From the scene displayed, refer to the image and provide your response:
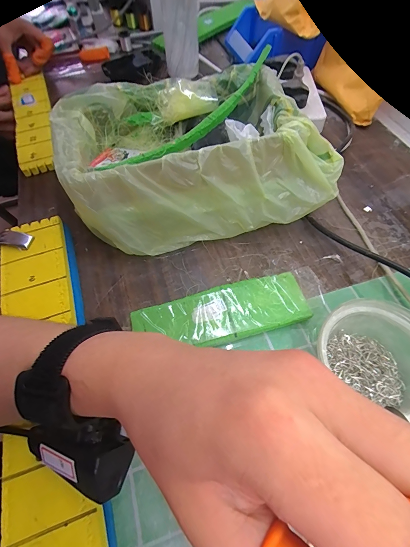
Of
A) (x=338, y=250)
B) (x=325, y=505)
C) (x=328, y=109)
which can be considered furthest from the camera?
(x=328, y=109)

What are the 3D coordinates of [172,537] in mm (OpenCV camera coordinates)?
(-24, 195, 203)

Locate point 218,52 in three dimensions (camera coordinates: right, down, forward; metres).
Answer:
(0.030, -0.489, 0.608)

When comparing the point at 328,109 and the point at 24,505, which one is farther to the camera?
the point at 328,109

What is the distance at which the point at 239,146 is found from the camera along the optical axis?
270 mm

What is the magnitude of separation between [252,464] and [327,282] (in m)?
0.27

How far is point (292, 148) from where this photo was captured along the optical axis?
281 mm

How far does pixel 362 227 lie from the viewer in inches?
13.80

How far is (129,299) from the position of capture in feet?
0.99

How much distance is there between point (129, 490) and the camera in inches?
8.50

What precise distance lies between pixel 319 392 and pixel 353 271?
276 millimetres

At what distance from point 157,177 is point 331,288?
0.22m

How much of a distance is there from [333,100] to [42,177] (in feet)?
1.64

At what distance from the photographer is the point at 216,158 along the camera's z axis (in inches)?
10.69

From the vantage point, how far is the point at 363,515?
0.06 meters

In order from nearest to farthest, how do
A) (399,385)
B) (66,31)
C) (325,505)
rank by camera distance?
(325,505) → (399,385) → (66,31)

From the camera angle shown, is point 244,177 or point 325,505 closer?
point 325,505

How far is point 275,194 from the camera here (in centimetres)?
30.3

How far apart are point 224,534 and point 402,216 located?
404 mm

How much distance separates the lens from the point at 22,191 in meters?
0.39

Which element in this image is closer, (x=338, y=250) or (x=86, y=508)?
(x=86, y=508)

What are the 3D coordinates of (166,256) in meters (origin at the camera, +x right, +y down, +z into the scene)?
(-0.046, -0.021, 0.329)

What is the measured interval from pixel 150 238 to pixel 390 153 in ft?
1.29
